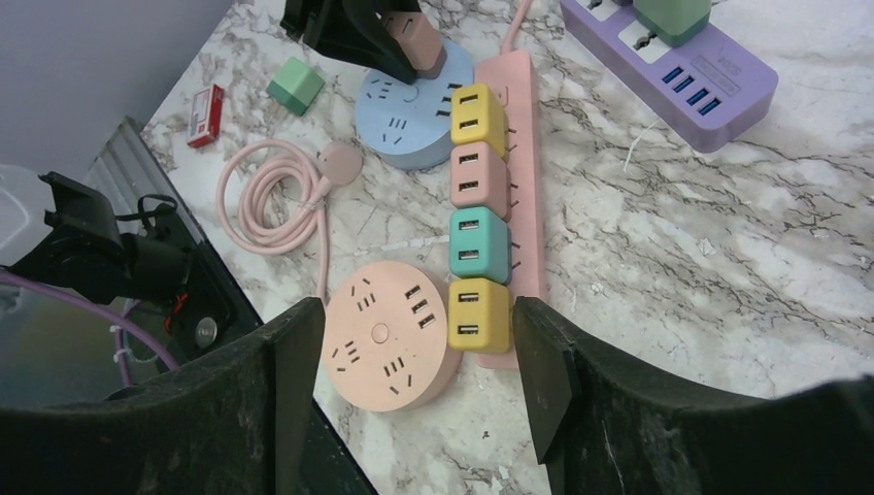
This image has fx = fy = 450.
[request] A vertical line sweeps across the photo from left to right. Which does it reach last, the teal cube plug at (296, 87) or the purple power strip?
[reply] the purple power strip
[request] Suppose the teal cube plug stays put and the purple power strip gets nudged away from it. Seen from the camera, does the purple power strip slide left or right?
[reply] right
